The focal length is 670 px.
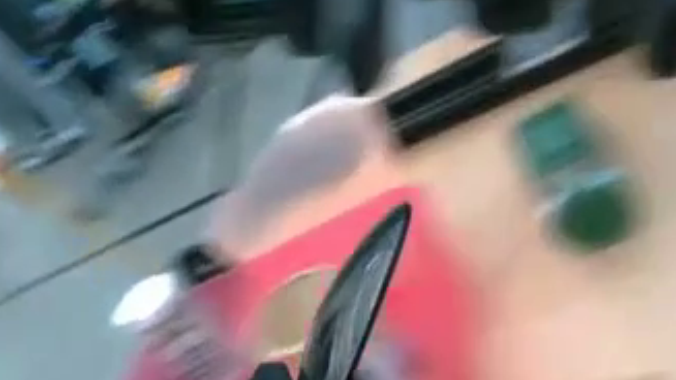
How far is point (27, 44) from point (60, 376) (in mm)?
2201

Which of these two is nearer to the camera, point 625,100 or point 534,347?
point 534,347

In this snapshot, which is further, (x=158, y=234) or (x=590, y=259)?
(x=158, y=234)

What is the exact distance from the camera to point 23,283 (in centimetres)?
406.1

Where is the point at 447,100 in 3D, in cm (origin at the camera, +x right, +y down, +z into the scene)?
(9.1, -7.5, 61.3)

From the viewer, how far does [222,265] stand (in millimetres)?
558

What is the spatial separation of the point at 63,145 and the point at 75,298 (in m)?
1.211

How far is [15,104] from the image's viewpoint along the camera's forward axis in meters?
4.020

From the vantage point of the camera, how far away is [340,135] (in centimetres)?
59.3

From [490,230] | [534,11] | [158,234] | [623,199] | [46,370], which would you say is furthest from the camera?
[158,234]

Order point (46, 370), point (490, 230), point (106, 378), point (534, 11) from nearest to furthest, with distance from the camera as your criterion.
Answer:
point (534, 11) < point (490, 230) < point (106, 378) < point (46, 370)

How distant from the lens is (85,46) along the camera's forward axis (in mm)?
4050

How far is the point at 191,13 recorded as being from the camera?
7.93 inches

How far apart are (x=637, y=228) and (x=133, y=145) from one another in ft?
13.793

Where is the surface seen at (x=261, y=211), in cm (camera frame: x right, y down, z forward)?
(-7.1, 2.0, 60.6)

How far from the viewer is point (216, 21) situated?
0.659ft

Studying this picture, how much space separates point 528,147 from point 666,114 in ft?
0.296

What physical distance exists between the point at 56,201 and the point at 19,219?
35.0 centimetres

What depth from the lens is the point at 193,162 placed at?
370.5 cm

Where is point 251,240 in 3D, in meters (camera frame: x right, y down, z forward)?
(-0.077, 0.044, 0.584)

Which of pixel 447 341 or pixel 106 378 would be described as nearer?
pixel 447 341

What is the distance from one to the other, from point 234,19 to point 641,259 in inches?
11.13

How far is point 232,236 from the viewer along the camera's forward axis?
581 millimetres
